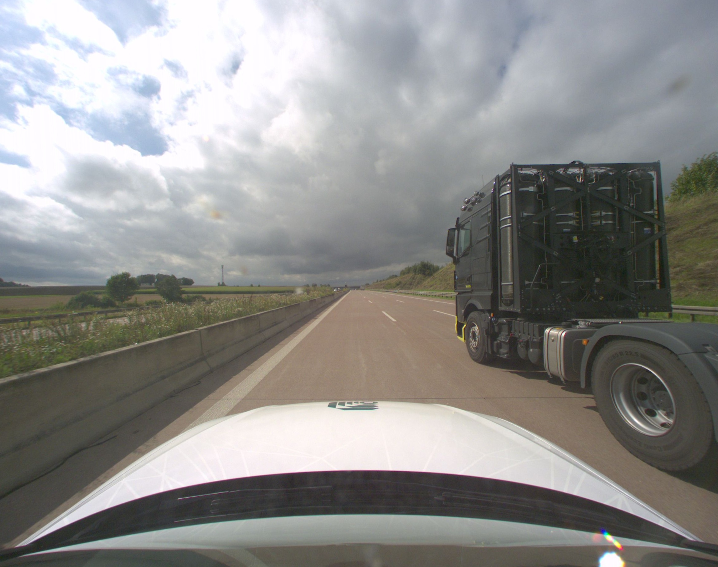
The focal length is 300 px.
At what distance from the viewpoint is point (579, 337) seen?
12.1 ft

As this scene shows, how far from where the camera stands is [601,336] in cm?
347

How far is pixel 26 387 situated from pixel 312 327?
9.50 meters

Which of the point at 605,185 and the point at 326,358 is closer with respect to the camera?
the point at 605,185

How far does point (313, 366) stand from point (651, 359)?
4778 millimetres

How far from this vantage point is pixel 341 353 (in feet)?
23.4

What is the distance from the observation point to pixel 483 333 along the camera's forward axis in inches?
233

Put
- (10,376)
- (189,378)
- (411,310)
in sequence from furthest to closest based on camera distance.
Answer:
(411,310)
(189,378)
(10,376)

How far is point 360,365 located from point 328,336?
3.75 meters

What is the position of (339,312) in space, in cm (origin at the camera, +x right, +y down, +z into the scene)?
(-126, 184, 1924)

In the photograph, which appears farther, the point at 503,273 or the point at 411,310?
the point at 411,310

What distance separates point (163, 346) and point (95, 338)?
0.81 metres

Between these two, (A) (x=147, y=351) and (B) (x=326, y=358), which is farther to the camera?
(B) (x=326, y=358)

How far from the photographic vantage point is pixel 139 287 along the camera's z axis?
62881mm

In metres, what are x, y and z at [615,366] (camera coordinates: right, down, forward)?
(2.44, 0.78, 2.99)

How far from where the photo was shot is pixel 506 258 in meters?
4.88

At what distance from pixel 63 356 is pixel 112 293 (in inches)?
2888

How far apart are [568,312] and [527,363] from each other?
114 centimetres

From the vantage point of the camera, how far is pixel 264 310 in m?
10.4

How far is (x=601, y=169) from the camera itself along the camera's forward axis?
12.9 feet

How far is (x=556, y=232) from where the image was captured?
3.93 m

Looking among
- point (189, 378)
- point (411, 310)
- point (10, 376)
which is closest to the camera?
point (10, 376)

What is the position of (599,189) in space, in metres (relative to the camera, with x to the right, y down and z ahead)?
(2.96, -1.14, 3.87)
